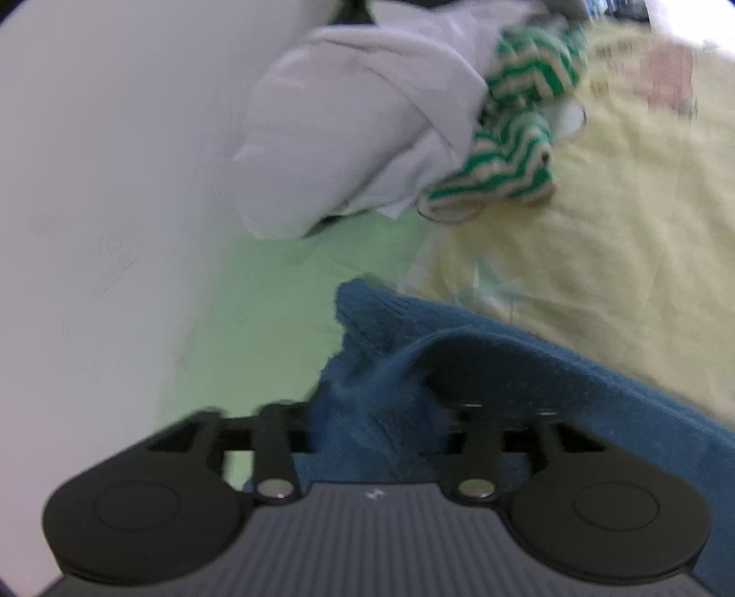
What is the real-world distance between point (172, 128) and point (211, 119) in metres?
0.04

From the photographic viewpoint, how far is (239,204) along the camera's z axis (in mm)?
250

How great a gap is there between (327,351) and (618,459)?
196 mm

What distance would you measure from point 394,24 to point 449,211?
0.13 m

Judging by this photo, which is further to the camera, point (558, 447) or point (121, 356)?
point (121, 356)

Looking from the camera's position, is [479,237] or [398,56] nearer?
[398,56]

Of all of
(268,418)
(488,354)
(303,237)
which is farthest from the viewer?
(303,237)

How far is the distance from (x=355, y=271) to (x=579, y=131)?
18.9 cm

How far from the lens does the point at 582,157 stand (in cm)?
17.4

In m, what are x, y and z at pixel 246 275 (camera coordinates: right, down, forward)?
(-0.136, -0.033, 0.336)

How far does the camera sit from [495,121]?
7.67 inches

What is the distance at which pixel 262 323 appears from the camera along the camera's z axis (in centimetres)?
29.3

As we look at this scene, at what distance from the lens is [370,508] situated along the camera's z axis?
0.06m

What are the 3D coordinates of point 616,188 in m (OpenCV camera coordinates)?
(0.136, -0.068, 0.155)

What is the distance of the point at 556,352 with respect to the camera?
132mm

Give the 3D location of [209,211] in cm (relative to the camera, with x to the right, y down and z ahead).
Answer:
(-17.4, -9.9, 31.4)

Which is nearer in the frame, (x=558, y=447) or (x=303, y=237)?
(x=558, y=447)

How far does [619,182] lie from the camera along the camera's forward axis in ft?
0.51

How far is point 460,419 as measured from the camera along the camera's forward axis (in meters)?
0.09

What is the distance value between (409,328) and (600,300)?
0.10 meters

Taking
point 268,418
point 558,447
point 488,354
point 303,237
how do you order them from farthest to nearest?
point 303,237 > point 488,354 > point 268,418 > point 558,447

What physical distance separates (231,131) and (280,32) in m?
0.12

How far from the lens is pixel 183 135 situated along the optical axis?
261 millimetres
